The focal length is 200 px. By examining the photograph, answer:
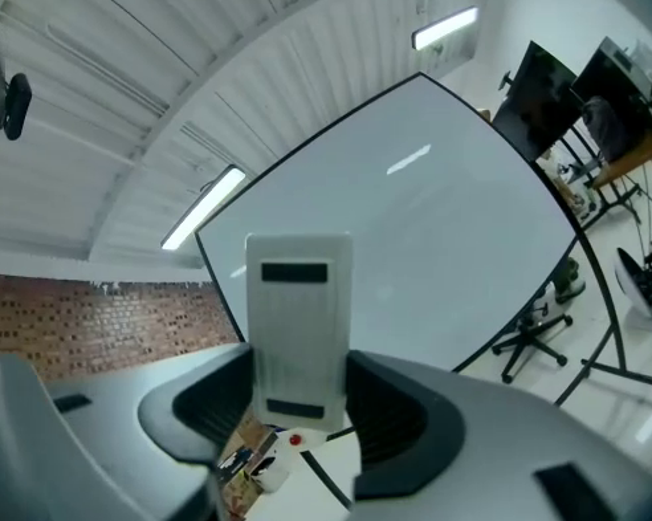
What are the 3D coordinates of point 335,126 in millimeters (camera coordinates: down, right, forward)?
(-498, 48, 660)

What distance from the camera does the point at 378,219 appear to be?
0.590m

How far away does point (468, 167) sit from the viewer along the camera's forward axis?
0.564 metres

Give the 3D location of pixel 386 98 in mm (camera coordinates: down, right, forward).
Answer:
(-630, 258, 647)

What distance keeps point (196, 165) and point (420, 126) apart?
1955 millimetres

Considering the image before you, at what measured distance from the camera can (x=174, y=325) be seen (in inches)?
77.20

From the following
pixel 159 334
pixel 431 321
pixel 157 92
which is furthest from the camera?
pixel 159 334

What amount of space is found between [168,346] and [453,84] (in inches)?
238.67

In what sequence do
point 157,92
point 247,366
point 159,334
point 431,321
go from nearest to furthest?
point 247,366 → point 431,321 → point 157,92 → point 159,334

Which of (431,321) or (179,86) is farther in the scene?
(179,86)

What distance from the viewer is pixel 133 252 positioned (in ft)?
6.242

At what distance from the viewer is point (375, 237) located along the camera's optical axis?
22.98 inches

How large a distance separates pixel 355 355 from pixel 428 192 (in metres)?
0.626

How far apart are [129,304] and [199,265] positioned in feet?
4.782

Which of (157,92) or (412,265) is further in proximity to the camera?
(157,92)

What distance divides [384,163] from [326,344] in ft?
2.161

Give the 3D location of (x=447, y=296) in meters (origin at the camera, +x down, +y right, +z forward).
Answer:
(0.103, 0.342, 0.532)

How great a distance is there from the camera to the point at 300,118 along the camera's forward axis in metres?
1.885

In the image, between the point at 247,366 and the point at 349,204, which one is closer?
the point at 247,366

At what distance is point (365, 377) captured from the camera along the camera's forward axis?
0.079 m

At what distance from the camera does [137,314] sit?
1586 mm

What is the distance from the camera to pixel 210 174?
1800mm

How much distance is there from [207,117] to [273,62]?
2.406ft
